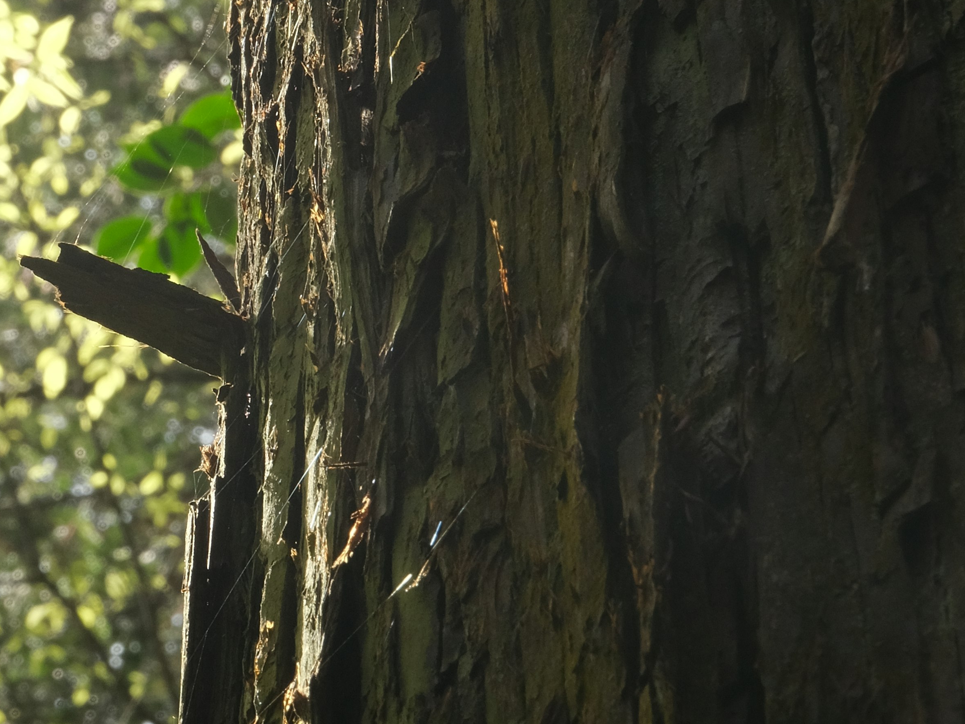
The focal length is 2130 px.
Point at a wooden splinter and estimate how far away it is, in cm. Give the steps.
Position in the image: (143, 308)
Endpoints: (24, 254), (239, 350)
Span in pixels = sqrt((239 - 24)**2 + (350 - 254)**2) = 235 px
Actual span ~ 18.0 cm
Depth = focal length * actual span / span in pixels = 2130 * 18.0 / 235 = 163.1 cm
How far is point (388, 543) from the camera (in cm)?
131.0
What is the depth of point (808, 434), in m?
1.12
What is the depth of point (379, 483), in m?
1.33
